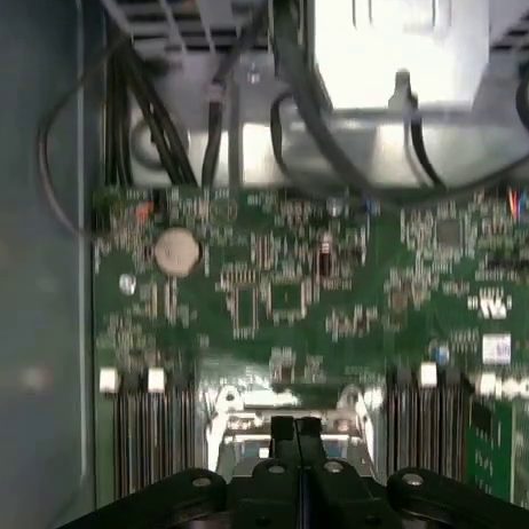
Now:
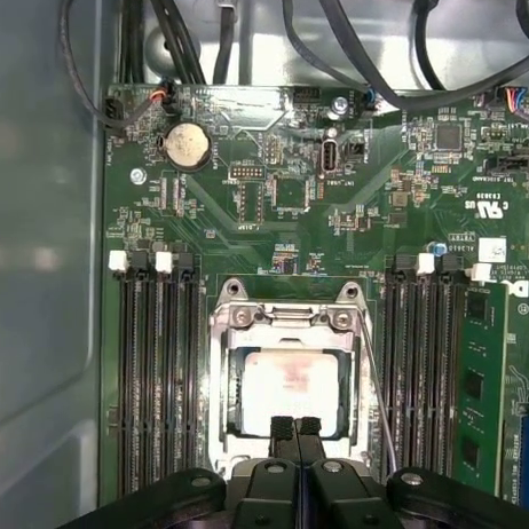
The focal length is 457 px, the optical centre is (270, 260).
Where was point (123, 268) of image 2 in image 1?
[114, 387]
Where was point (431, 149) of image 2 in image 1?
[430, 246]
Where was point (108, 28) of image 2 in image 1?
[91, 128]
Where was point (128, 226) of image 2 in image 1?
[119, 335]
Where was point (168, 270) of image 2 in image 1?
[161, 388]
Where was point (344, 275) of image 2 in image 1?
[343, 380]
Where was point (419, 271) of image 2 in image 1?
[421, 383]
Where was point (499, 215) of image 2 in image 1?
[503, 315]
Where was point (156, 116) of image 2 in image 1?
[144, 221]
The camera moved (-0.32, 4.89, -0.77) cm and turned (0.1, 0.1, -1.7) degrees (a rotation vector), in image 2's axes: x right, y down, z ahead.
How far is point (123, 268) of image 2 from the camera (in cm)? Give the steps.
Match in image 1: (114, 387)
Lens distortion: small
Corrected for the turn = (114, 387) rotated by (-0.1, -0.1, 1.7) degrees = (109, 383)
Shift in y = 383 − 268 = 115 px
Pixels from centre = 383 − 260 = 123 px
Depth = (focal length × move down − pixels from centre × move ahead) ÷ shift = (457 × 4.89 − 123 × (-0.77)) ÷ 115 = (2234.73 − (-94.71)) ÷ 115 = 2329.44 ÷ 115 = 20.3 cm
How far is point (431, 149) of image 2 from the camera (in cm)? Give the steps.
Match in image 1: (430, 246)
Lens distortion: small
Corrected for the turn = (430, 246) rotated by (-0.1, -0.1, 1.7) degrees = (429, 252)
Shift in y = 252 − 149 = 103 px
Pixels from centre = 252 − 260 = -8 px
Depth = (focal length × move down − pixels from centre × move ahead) ÷ shift = (457 × 4.89 − (-8) × (-0.77)) ÷ 103 = (2234.73 − 6.16) ÷ 103 = 2228.57 ÷ 103 = 21.6 cm
